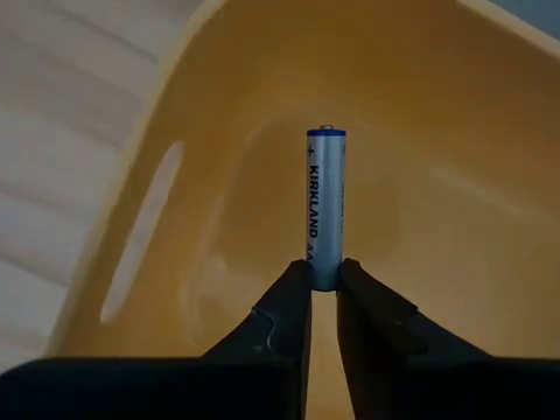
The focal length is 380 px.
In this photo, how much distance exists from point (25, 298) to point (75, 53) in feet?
0.330

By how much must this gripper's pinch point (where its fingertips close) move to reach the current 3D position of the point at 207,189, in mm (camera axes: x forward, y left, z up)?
(45, 41, 27)

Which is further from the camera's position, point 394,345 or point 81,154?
point 81,154

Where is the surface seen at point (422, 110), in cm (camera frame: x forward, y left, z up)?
(15.2, -5.8, 4.0)

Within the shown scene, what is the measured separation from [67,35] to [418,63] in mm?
135

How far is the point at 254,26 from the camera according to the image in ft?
0.477

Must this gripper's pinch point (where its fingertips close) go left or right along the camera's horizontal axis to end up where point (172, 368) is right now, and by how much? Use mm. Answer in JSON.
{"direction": "left", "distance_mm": 21}

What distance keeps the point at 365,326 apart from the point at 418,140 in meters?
0.103

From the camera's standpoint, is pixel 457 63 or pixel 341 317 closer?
pixel 341 317

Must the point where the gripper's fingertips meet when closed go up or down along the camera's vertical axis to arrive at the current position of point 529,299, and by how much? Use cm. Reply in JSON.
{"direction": "down", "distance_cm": 2.0}

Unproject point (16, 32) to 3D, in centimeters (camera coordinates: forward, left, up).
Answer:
(14.3, 9.9, 6.7)

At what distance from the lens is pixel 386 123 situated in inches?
6.04

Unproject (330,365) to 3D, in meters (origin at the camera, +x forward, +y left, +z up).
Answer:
(0.166, -0.022, -0.069)

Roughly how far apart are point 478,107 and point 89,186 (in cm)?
16.0

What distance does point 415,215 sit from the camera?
159mm

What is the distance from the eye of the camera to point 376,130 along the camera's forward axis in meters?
0.154

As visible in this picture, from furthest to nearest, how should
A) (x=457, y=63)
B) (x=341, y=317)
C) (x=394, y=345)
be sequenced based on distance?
1. (x=457, y=63)
2. (x=341, y=317)
3. (x=394, y=345)

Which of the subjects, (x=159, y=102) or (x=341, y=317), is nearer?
(x=341, y=317)

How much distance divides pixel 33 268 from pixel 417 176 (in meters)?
0.162

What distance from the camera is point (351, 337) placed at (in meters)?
0.087

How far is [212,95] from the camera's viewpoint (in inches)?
5.86

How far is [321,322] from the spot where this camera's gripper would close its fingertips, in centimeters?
6.2

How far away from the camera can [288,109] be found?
151 millimetres

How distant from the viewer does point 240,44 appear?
147 millimetres

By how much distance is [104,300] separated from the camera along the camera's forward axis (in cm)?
15.7

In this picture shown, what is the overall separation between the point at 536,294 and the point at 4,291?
8.93 inches

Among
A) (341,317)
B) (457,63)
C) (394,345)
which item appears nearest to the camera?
(394,345)
